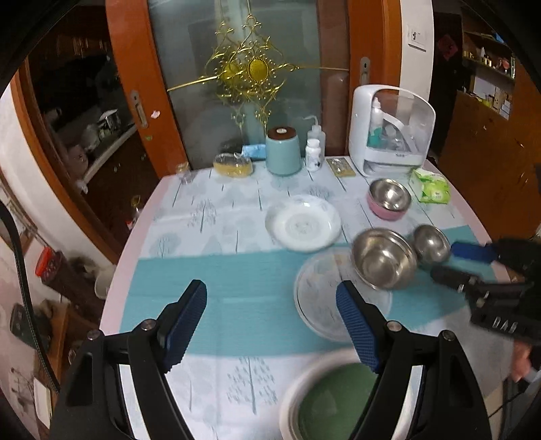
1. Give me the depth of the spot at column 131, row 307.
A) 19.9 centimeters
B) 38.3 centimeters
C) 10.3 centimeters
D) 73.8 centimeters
B
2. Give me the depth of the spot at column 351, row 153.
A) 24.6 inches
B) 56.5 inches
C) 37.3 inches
A
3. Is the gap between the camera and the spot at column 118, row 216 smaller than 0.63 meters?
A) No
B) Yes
A
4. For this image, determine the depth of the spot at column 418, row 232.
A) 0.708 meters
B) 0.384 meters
B
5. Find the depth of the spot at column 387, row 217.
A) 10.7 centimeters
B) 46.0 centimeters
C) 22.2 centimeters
B
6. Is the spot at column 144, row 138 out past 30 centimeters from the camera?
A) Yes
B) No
A
